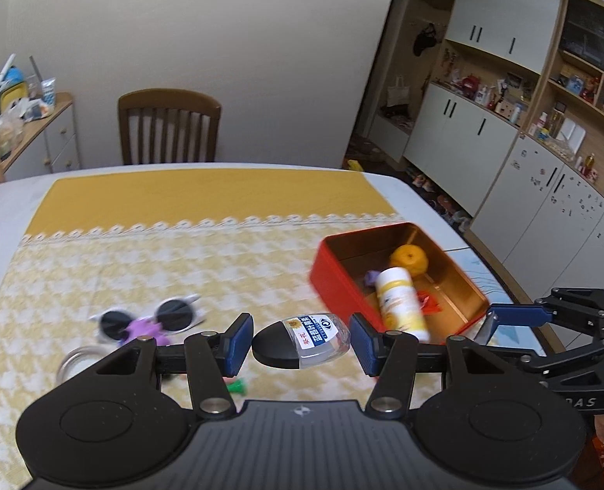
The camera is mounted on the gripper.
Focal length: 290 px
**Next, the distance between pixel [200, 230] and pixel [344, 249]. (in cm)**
20.8 centimeters

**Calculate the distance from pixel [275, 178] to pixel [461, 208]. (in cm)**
213.1 centimeters

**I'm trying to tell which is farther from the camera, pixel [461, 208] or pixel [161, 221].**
Pixel [461, 208]

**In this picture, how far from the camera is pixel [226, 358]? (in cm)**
9.5 centimeters

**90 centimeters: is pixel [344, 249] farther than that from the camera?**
No

